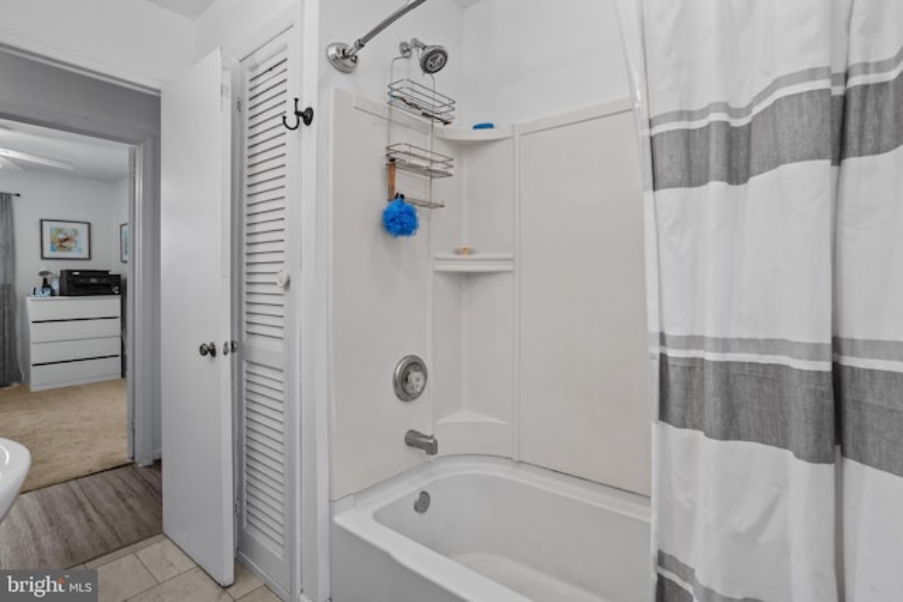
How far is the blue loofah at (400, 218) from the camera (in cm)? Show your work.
Opposite edges: (400, 193), (400, 237)
Physical size ≈ 15.5 cm
Size in the image = 237 - 193 = 44 px
Focal length ≈ 450 px
Depth = focal length * physical size / size in the image = 450 * 15.5 / 44 = 158.5 cm
